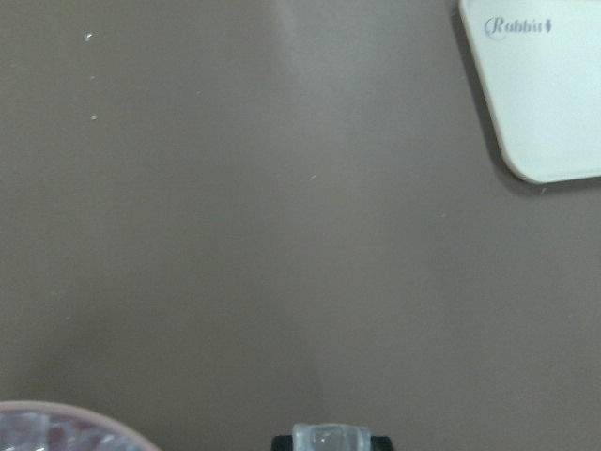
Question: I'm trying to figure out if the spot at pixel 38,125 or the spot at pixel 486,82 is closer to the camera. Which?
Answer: the spot at pixel 38,125

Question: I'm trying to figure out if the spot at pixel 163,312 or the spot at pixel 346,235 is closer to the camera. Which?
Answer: the spot at pixel 163,312

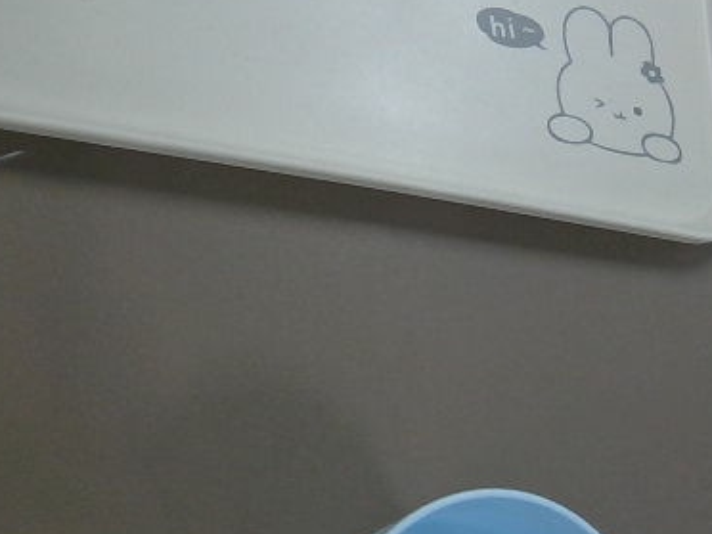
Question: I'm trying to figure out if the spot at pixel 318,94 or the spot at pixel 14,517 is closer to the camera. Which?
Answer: the spot at pixel 14,517

